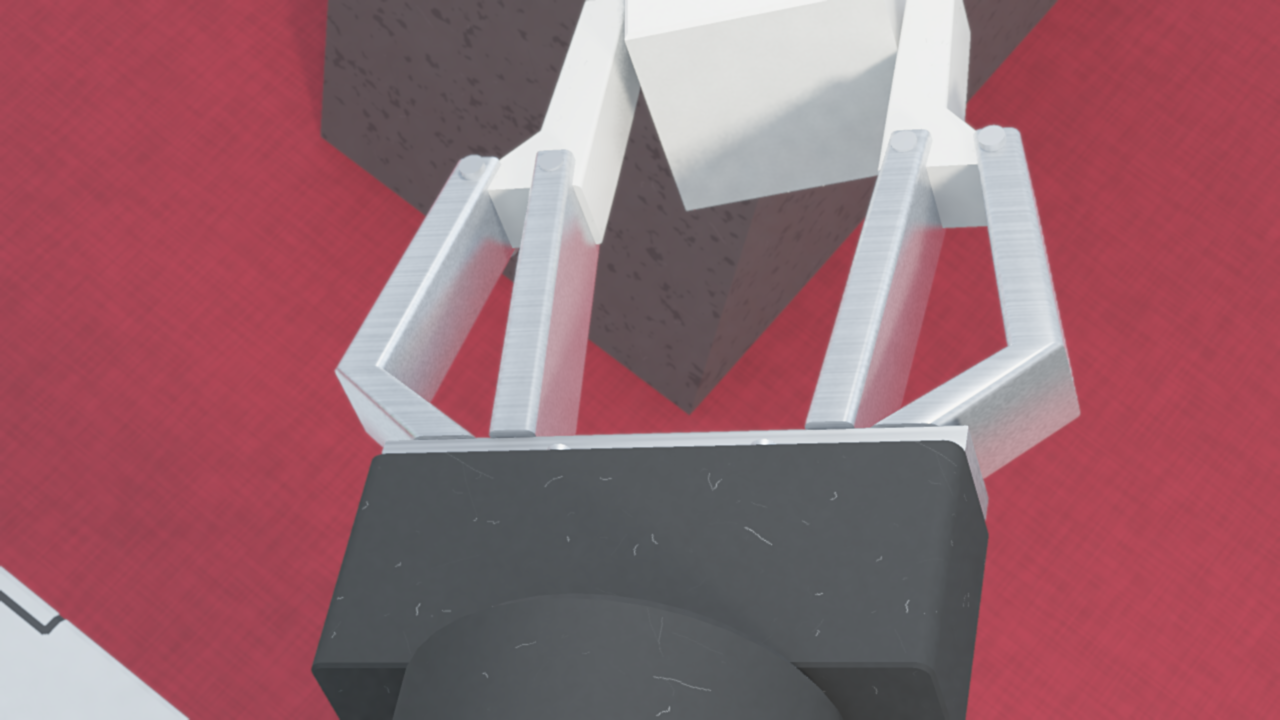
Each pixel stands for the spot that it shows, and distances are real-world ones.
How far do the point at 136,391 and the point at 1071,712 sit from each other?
560mm

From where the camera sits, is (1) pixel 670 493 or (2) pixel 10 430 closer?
(1) pixel 670 493

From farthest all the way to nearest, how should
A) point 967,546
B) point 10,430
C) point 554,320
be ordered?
point 10,430
point 554,320
point 967,546

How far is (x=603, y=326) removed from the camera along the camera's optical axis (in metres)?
1.72

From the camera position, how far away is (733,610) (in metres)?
0.45

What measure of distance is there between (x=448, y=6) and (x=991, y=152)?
1098 millimetres

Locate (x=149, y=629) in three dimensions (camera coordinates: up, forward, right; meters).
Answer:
(-0.148, 1.638, -0.269)

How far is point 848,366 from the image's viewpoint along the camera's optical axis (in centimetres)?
47.5

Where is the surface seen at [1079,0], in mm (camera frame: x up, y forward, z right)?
(229, 1906, 280)

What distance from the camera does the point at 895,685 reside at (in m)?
0.44

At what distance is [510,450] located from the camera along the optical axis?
1.571 ft

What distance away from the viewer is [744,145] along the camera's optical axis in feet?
1.78

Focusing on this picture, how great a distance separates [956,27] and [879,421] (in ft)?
0.28

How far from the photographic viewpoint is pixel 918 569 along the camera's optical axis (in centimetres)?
44.2

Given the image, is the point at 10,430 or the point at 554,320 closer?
the point at 554,320

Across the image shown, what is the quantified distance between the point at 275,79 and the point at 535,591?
1.38m

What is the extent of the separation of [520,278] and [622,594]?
7.5 cm

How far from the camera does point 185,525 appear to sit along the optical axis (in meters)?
1.67

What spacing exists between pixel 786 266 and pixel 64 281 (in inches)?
16.43

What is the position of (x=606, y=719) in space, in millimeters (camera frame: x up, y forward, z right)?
(-50, 414, -5)

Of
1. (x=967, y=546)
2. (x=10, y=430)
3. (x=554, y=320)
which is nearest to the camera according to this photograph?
(x=967, y=546)

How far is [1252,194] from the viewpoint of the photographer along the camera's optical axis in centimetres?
185.6
